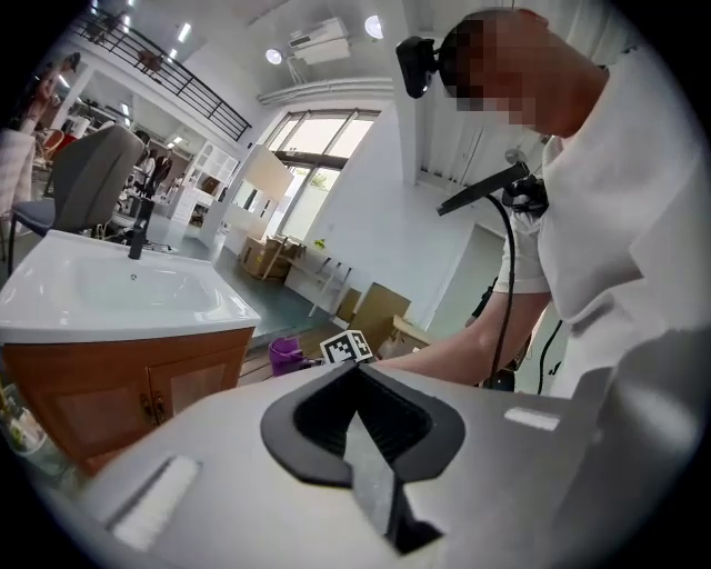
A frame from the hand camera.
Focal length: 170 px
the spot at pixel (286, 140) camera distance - 3862mm
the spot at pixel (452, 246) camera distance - 2327mm
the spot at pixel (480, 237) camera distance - 2287mm
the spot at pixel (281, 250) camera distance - 2483mm
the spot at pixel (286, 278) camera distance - 2838mm
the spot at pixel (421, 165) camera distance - 2299mm
